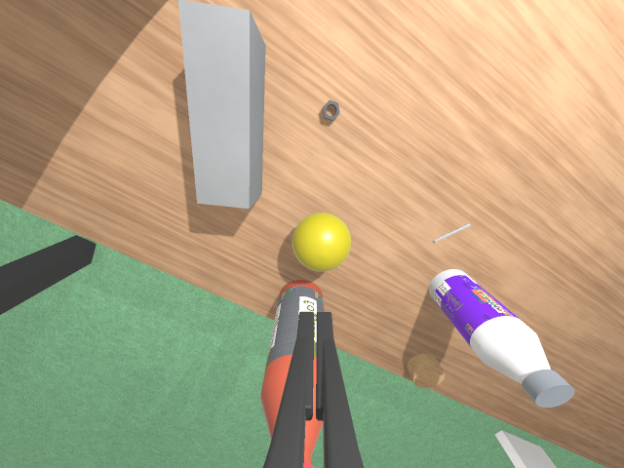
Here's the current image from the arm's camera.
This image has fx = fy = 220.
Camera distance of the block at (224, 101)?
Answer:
17.2 centimetres
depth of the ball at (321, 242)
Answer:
21.7 centimetres
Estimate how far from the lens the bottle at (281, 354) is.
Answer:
20.6 centimetres
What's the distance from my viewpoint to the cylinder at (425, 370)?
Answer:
35.3 centimetres
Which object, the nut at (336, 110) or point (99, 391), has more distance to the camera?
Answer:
point (99, 391)
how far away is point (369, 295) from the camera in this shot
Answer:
32.3 centimetres
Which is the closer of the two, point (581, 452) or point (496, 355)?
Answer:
point (496, 355)
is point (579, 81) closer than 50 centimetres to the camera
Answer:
yes
